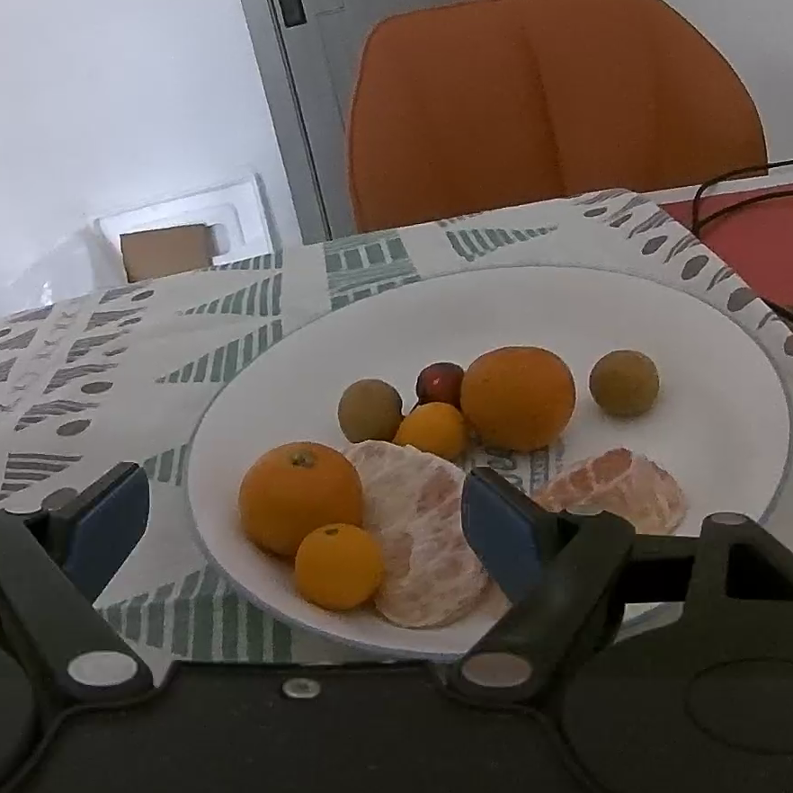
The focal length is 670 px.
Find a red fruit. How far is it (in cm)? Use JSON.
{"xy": [440, 385], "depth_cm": 25.6}
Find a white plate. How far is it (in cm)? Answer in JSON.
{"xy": [719, 425], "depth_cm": 19.6}
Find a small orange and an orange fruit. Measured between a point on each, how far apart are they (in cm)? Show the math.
Small orange: at (434, 429), depth ≈ 23.7 cm
Orange fruit: at (299, 490), depth ≈ 19.9 cm
Gap in the image plane ≈ 5.0 cm
Depth gap = 23.7 - 19.9 = 3.8 cm
Total distance = √(gap in the image plane² + depth gap²) = √(5.0² + 3.8²) = 6.3 cm
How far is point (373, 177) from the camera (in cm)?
66.6
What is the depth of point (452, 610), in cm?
17.1
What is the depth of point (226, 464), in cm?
23.6
